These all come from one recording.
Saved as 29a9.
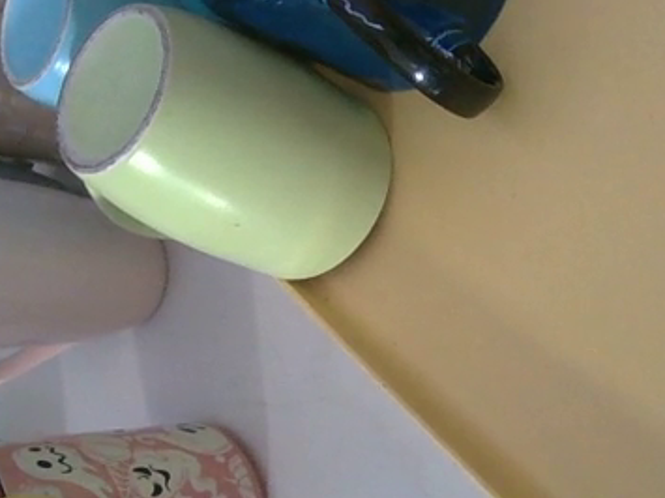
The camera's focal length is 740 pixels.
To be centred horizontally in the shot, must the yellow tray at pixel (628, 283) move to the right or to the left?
left
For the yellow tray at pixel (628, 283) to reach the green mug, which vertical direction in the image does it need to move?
up
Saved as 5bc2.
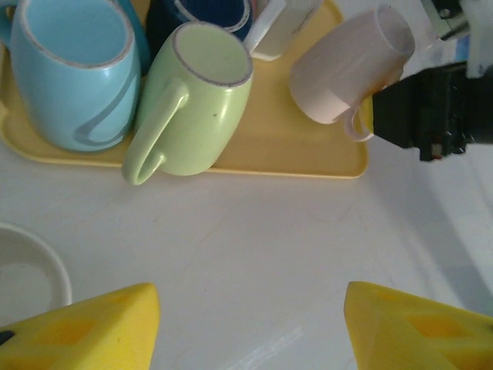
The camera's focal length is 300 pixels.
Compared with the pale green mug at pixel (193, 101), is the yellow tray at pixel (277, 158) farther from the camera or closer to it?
farther
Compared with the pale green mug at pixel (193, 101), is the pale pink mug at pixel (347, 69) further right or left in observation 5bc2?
right
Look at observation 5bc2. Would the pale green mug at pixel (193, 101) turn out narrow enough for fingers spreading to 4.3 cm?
no
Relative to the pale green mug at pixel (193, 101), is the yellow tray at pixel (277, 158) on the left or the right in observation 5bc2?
right
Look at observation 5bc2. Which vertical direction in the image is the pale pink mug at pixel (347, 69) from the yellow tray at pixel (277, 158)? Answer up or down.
up
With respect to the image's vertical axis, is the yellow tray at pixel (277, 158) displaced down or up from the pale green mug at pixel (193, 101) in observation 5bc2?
down
